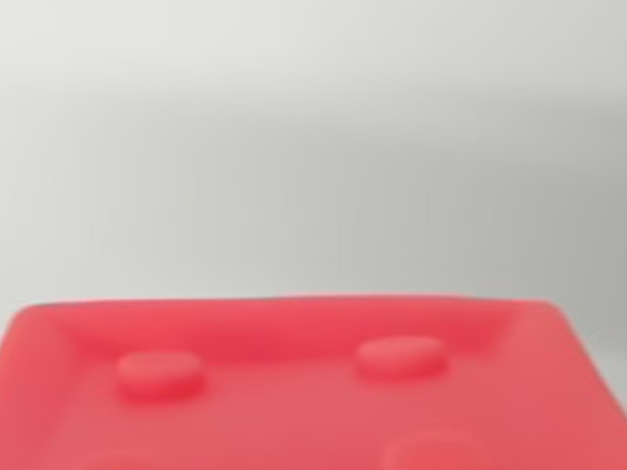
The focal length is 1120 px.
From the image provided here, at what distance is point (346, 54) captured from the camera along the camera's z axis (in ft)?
0.84

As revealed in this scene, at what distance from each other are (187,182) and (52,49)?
0.04 metres

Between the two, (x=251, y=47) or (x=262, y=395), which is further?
(x=251, y=47)

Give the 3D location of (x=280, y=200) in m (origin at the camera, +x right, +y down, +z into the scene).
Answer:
(-0.008, -0.008, 0.264)

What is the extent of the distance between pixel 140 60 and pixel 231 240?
0.05 m

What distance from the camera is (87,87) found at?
0.850ft

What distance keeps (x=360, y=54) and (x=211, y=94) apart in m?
0.04

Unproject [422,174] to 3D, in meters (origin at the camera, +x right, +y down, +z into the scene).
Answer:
(0.025, -0.014, 0.263)

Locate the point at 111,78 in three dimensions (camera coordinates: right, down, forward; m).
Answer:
(-0.046, -0.035, 0.258)

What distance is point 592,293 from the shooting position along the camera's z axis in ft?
0.88

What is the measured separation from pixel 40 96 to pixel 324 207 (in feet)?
0.23

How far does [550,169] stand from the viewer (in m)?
0.26

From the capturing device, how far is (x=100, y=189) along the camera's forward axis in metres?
0.26

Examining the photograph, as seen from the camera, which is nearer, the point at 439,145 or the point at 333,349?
the point at 333,349

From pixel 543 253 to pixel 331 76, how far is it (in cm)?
6.6

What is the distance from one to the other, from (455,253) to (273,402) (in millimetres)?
180

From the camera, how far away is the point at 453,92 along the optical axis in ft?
0.85

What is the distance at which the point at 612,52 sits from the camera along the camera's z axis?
256mm

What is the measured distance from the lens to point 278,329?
0.10 meters

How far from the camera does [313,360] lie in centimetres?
9.9
